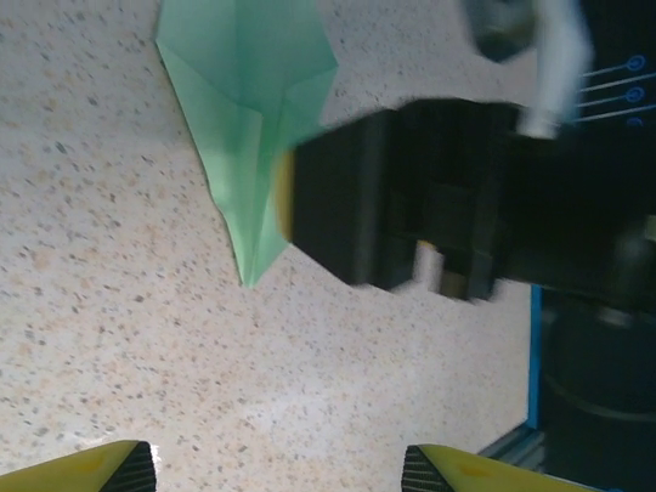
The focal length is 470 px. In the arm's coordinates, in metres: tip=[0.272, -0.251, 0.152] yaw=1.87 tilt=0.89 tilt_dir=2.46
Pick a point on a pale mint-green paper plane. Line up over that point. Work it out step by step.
Pale mint-green paper plane: at (252, 66)
Spot straight below the gripper: (33, 366)
Gap right in the image ≈ 0.117 m
Gap up in the image ≈ 0.158 m
Image right, in the arm's axes = (cos(yaw), sin(yaw)) = (cos(1.87), sin(1.87)) = (-0.295, 0.956)
Image up, in the arm's axes = (-sin(yaw), cos(yaw)) = (-0.956, -0.295)
Move = gap right · image right + gap up · image up = 0.117 · (-0.295, 0.956) + 0.158 · (-0.956, -0.295) = (-0.186, 0.065) m
Goal = tip + move = (0.272, -0.251) + (-0.186, 0.065) = (0.086, -0.186) m
Distance to move = √((-0.186)² + 0.065²) = 0.197 m
Lined up before the move (within 0.02 m)? 0.197 ≥ 0.02, so no
